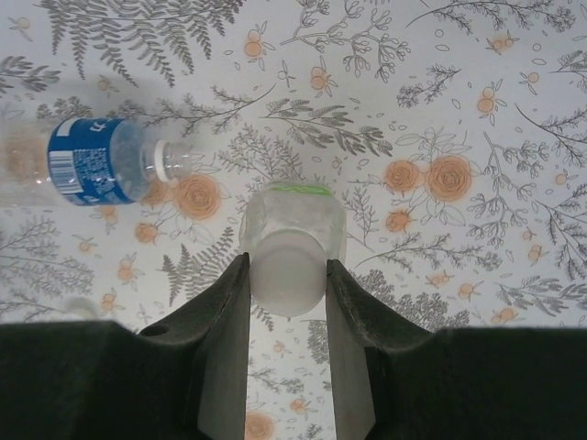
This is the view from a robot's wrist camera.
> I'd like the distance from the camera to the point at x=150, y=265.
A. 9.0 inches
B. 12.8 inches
B
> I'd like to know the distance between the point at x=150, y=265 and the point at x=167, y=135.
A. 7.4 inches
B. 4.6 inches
B
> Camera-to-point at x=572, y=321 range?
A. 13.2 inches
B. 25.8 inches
A
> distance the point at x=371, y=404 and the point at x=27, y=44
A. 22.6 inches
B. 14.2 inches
B
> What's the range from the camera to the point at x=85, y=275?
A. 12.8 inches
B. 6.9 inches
A
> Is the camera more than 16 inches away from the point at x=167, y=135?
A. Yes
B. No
B
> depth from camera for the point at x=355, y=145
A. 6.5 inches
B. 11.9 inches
B
